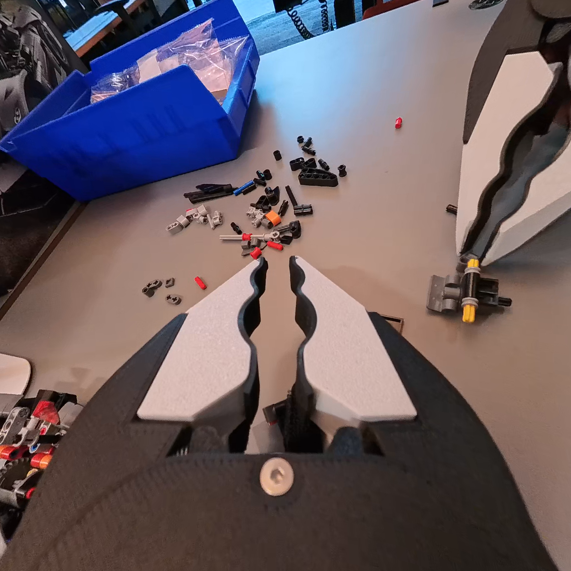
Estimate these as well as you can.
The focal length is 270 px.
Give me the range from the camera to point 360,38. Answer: Roughly 39.5 centimeters
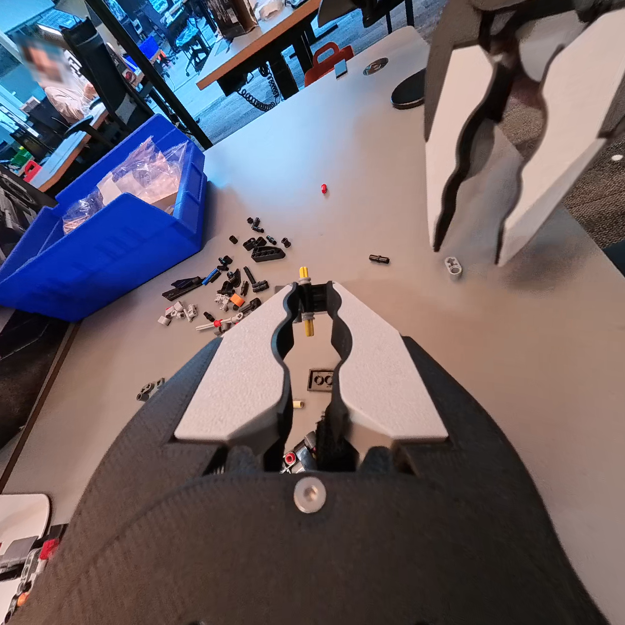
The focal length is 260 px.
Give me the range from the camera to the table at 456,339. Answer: Roughly 16.2 centimeters
